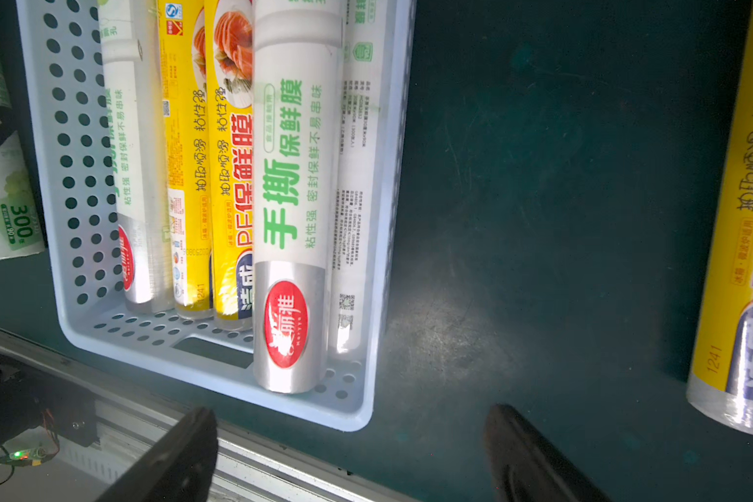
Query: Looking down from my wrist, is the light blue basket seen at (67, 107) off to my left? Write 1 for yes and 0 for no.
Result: 1
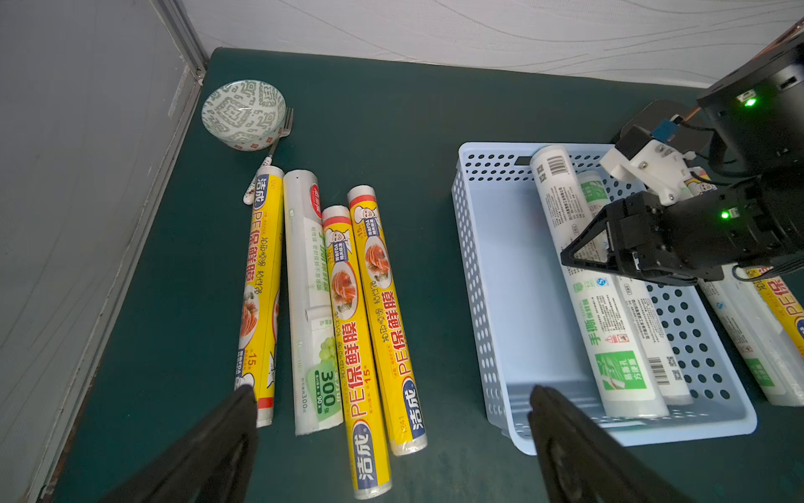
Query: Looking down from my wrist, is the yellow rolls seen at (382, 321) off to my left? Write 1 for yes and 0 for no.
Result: 1
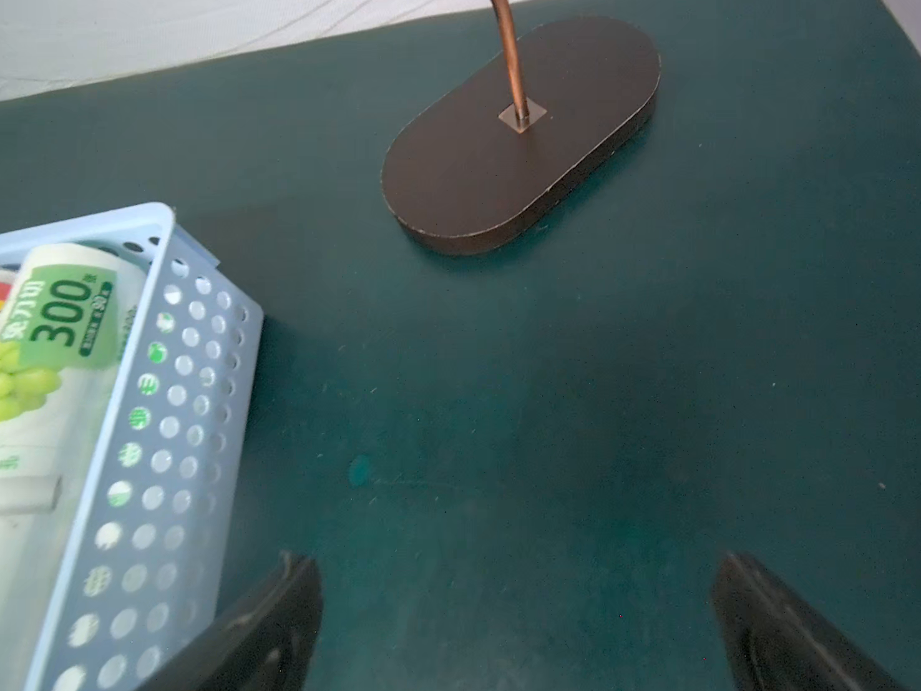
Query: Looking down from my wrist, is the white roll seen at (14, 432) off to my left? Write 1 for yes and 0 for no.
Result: 1
